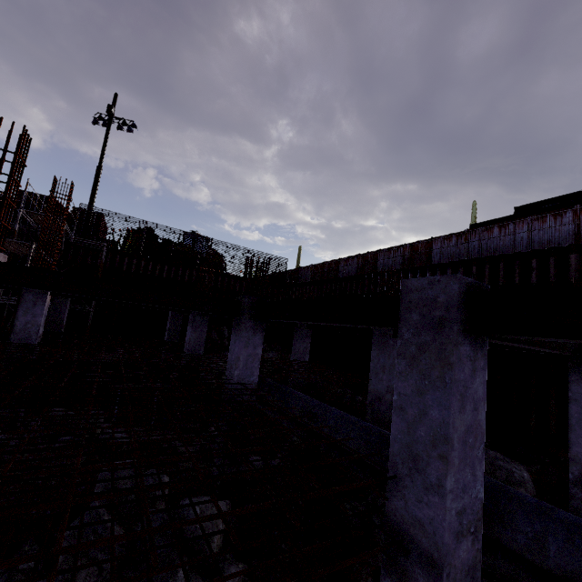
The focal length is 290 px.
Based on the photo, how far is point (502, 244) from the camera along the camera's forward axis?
533 inches

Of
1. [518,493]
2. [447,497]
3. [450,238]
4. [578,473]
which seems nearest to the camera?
[447,497]

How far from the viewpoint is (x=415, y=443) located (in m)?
2.75

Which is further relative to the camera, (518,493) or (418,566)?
(518,493)

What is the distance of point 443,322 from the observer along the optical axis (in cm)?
272

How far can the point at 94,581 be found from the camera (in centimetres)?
389

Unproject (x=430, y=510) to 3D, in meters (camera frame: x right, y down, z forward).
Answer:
(1.21, 1.91, 2.53)

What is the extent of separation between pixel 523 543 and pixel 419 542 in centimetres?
205

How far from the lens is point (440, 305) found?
2.77 metres

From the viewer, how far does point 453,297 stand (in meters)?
2.68

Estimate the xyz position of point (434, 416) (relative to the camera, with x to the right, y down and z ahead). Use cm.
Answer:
(130, 113, 264)

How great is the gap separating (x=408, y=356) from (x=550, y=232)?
1355cm

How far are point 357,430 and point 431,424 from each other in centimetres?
375

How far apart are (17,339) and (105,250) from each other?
10.5m

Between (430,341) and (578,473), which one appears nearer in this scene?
(430,341)

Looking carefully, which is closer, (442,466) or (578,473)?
(442,466)

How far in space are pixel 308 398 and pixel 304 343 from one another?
5.85 meters

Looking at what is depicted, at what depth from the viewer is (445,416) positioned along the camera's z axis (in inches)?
101

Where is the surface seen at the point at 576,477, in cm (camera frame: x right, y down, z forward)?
(518, 339, 529)

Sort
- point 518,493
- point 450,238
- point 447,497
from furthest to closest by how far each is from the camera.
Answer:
point 450,238 > point 518,493 > point 447,497

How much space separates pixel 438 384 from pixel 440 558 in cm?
138

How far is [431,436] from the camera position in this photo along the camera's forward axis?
263 cm

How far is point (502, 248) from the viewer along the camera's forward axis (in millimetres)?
13500
